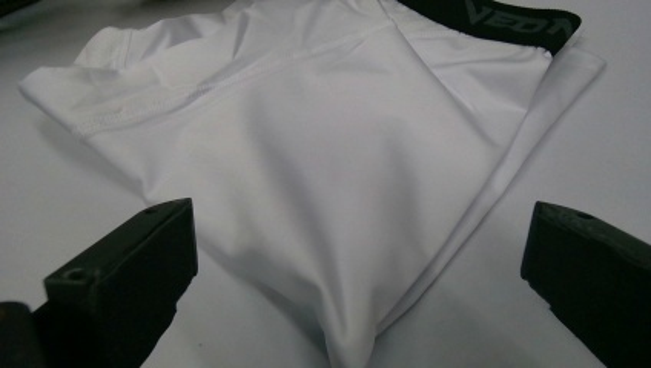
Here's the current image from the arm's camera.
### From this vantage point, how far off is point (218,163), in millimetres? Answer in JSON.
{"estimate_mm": 154}

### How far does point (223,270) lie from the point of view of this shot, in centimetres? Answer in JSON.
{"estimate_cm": 13}

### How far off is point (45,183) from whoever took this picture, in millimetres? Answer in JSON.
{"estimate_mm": 168}

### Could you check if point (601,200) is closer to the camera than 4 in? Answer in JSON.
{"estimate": false}

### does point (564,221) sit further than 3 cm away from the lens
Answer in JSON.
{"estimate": true}

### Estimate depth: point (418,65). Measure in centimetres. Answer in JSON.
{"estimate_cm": 18}

